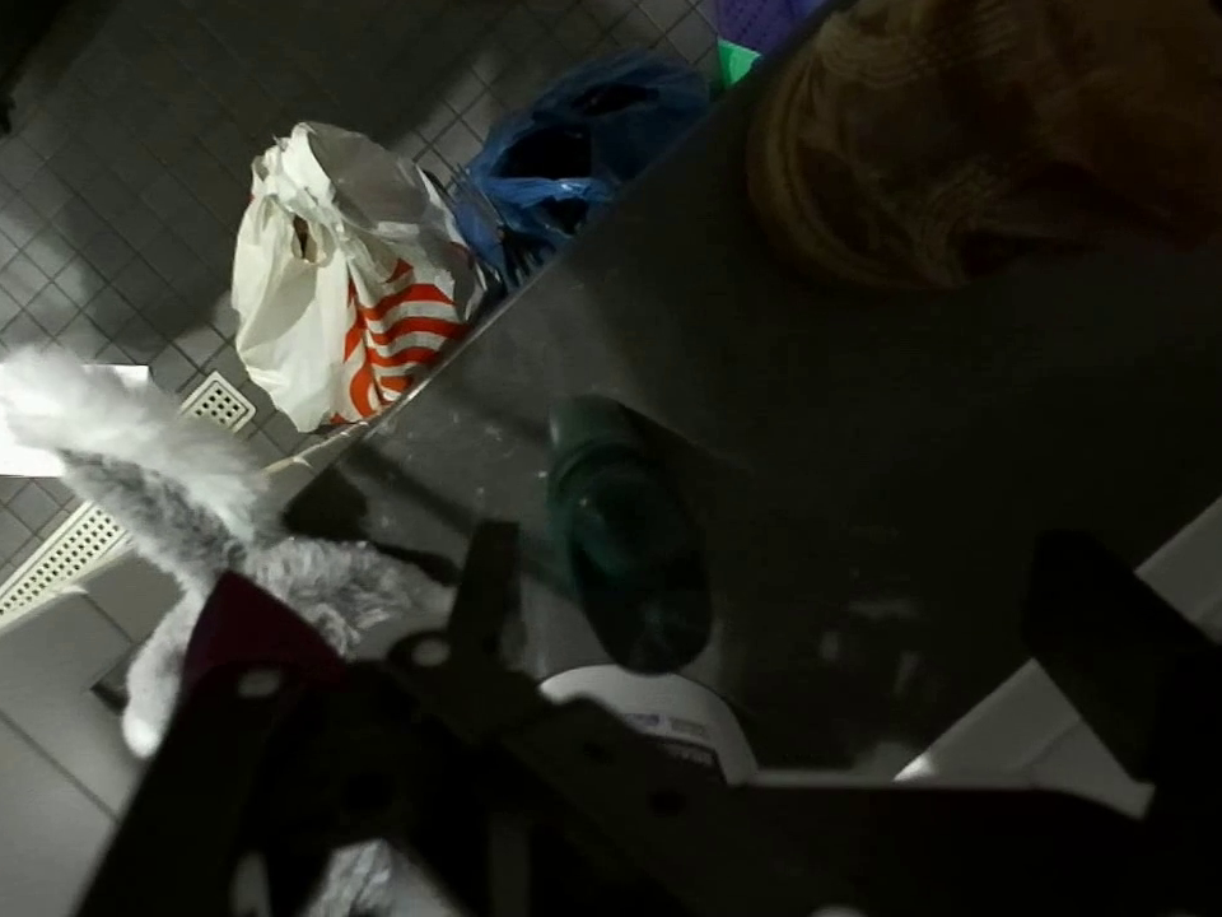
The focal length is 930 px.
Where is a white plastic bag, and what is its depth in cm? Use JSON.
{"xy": [358, 284], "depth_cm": 96.5}
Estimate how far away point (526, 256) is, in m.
1.12
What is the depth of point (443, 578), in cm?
30.1
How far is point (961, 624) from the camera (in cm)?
31.1
